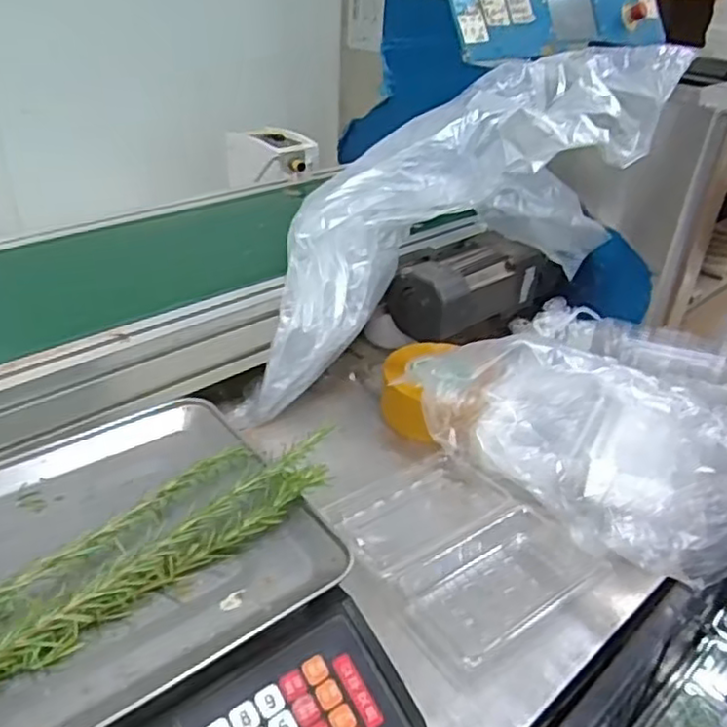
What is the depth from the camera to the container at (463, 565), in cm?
59.8
